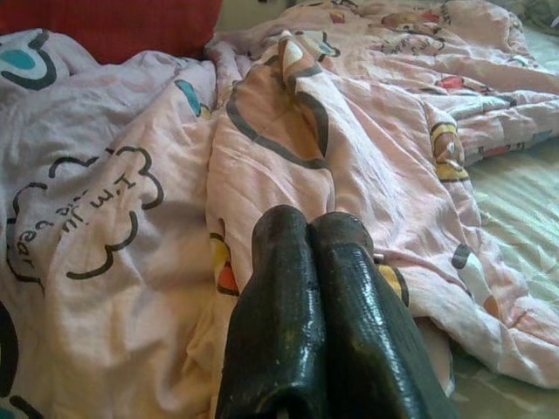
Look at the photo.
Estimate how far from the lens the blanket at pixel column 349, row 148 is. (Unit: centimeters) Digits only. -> 26.8
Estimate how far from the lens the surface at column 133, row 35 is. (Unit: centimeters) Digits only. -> 50.5
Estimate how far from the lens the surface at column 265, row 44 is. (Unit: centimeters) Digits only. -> 70.6
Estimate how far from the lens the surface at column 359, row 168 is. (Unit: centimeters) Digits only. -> 26.5
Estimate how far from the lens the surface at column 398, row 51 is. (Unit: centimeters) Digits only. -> 75.8
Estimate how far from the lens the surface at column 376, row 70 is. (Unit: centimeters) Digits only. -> 64.3
